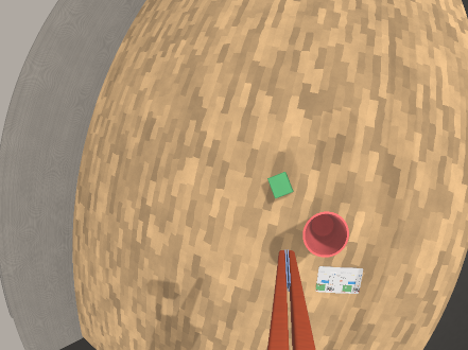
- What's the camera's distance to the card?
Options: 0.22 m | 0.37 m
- 0.37 m
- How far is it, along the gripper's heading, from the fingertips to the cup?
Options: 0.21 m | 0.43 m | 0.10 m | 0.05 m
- 0.21 m
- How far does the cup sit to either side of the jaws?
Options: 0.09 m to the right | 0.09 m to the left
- 0.09 m to the right
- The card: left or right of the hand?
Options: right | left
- right
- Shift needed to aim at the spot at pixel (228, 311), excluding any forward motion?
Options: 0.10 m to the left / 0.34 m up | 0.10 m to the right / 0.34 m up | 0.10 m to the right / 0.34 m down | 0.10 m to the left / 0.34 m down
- 0.10 m to the left / 0.34 m down
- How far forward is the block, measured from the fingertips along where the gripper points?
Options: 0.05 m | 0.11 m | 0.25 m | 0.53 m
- 0.25 m
